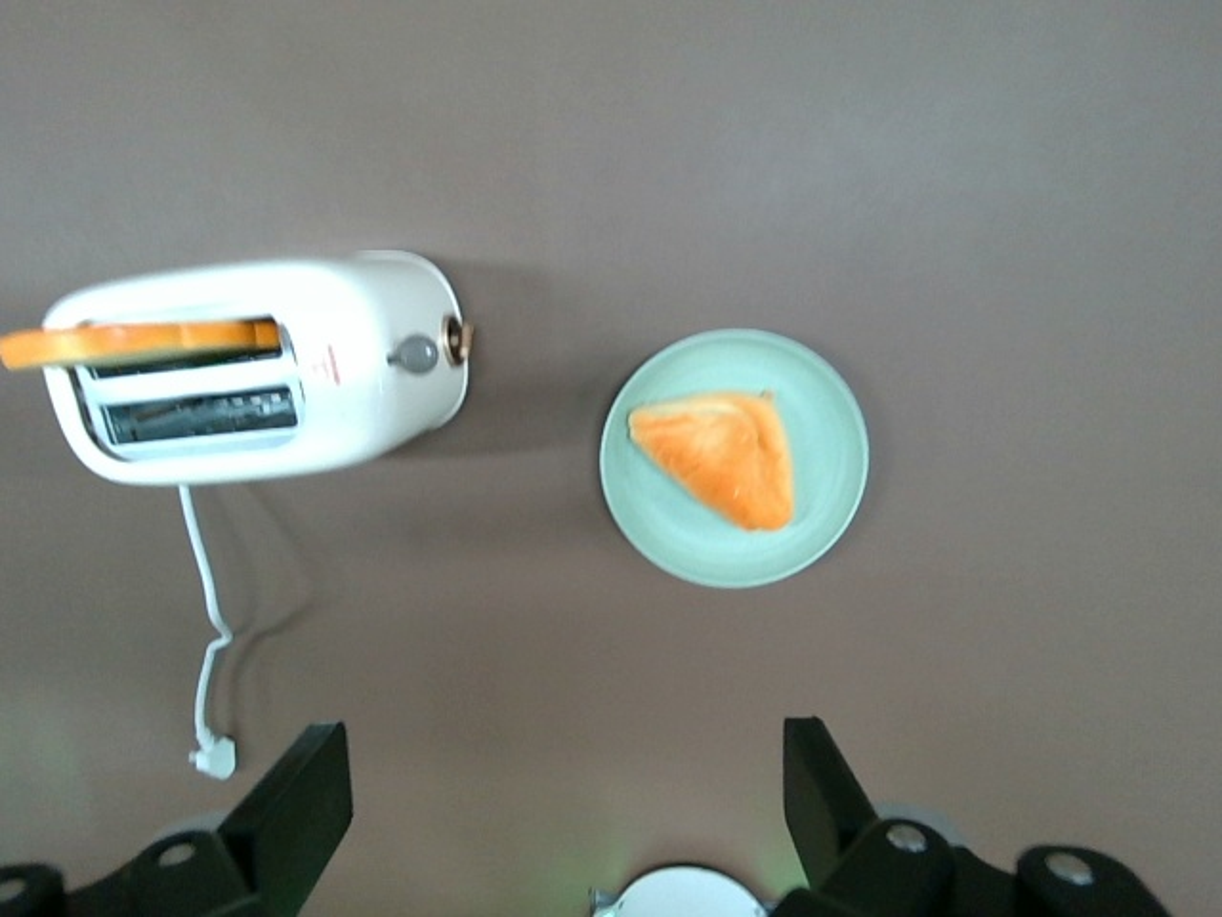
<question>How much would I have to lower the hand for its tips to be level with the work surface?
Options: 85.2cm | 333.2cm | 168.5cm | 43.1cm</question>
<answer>43.1cm</answer>
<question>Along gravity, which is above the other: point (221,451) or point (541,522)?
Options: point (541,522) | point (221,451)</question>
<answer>point (221,451)</answer>
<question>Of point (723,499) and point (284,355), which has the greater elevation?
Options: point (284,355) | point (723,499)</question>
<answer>point (284,355)</answer>
